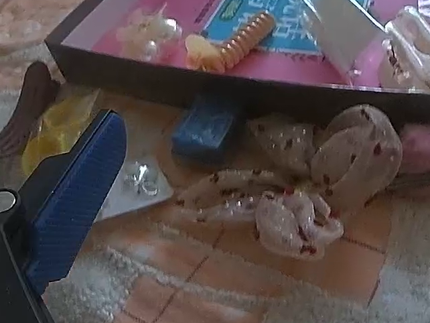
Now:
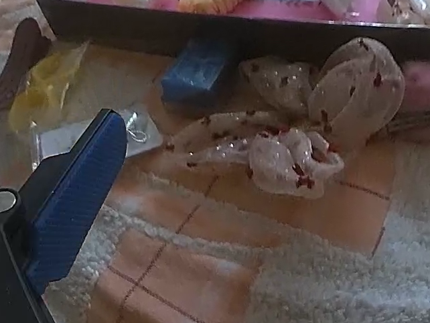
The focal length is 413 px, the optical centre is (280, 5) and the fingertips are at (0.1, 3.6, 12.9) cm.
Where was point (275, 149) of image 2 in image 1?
[280, 213]
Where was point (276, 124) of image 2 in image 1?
[281, 184]
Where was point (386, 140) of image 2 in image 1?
[384, 198]
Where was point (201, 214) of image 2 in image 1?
[210, 265]
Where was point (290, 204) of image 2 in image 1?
[293, 260]
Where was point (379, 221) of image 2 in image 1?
[375, 273]
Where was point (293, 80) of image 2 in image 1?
[298, 142]
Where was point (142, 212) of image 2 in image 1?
[154, 261]
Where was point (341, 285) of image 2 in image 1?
out of view
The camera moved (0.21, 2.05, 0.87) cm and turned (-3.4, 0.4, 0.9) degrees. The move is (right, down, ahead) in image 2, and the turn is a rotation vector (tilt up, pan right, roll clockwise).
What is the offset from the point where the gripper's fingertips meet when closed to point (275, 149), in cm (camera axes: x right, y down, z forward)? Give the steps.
In image 1: (280, 213)
Lens distortion: too large to triangulate
Depth by eye ~ 14.1 cm
Right of the camera ~ -0.2 cm
Down from the camera ~ 5.1 cm
From the fingertips = (right, down, depth) - fingertips = (-0.2, 5.1, 14.1) - (0.1, 3.6, 12.9) = (-0.3, 1.5, 1.2) cm
Between the fingers? maybe
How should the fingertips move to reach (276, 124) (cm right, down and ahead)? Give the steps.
In image 1: (281, 184)
Lens distortion: too large to triangulate
Depth by eye ~ 17.6 cm
Right of the camera = (x - centre x) * depth / focal length = (276 - 280) * 17.6 / 413 = -0.2 cm
Down from the camera = (y - centre y) * depth / focal length = (124 - 5) * 17.6 / 413 = 5.1 cm
From the fingertips = (right, down, depth) - fingertips = (-0.2, 5.1, 17.6) - (0.1, 3.6, 12.9) = (-0.3, 1.5, 4.7) cm
Between the fingers? no
